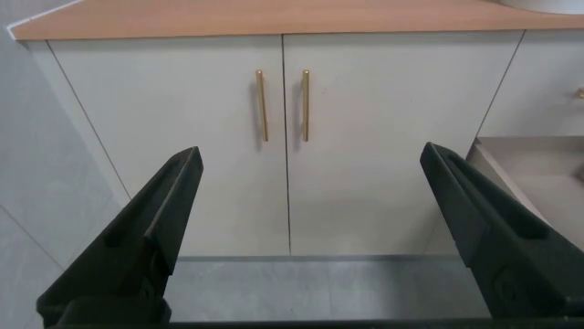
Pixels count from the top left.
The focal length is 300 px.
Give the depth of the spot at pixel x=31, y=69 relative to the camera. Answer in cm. around 51.7 cm
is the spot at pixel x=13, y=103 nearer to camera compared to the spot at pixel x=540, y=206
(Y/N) Y
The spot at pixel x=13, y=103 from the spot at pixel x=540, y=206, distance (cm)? around 113.2 cm
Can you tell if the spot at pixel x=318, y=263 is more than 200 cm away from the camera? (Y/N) N
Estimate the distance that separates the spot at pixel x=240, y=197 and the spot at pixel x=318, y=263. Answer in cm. around 42.2 cm
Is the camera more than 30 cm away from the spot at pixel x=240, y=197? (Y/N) Y
